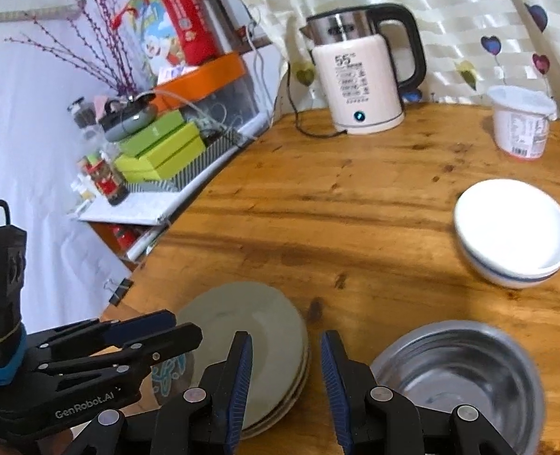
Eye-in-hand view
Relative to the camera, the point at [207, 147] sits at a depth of 700 millimeters.
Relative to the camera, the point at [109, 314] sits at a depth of 380 millimeters.
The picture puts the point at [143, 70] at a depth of 823 millimeters.
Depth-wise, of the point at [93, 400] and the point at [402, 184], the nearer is the point at [93, 400].
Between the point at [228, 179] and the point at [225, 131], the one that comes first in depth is the point at [228, 179].
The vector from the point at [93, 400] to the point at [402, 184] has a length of 386 millimeters.
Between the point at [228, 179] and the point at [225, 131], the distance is 236 millimeters.
